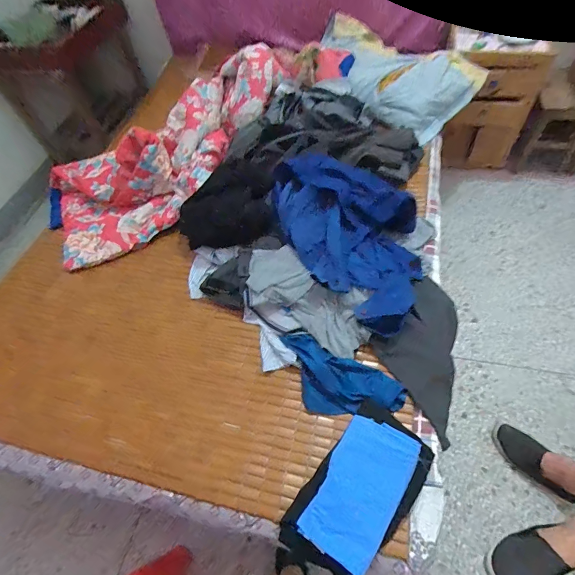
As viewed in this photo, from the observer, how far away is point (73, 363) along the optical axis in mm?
1005

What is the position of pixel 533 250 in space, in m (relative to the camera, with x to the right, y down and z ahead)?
(1.071, -0.163, 1.537)

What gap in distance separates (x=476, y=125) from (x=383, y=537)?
175.3cm

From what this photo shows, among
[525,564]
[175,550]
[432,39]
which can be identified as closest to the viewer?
[525,564]

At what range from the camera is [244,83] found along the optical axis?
1203mm

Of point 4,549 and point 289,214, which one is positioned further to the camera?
point 4,549

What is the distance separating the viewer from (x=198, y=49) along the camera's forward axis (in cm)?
193.5

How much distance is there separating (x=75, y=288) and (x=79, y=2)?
186.4 centimetres

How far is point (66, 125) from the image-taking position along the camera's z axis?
7.485 ft

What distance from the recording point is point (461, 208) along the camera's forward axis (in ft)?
5.801

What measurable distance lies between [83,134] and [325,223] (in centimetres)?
227.5

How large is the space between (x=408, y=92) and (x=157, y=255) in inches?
43.33

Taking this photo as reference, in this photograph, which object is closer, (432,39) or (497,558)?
(497,558)

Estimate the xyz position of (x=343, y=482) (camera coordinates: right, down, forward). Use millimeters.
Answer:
(105, 368, 667)

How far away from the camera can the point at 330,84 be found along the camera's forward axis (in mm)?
1308

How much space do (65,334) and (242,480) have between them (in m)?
0.645

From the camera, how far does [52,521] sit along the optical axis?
3.825ft

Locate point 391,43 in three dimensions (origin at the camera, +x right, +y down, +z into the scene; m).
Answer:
(0.504, -1.188, 1.719)

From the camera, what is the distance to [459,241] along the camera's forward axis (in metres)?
1.591

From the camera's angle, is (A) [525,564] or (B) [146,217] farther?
(B) [146,217]

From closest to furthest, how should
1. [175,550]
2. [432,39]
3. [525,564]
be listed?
[525,564] < [175,550] < [432,39]

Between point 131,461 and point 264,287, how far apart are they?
1.655 ft

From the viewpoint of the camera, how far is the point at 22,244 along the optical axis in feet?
7.563
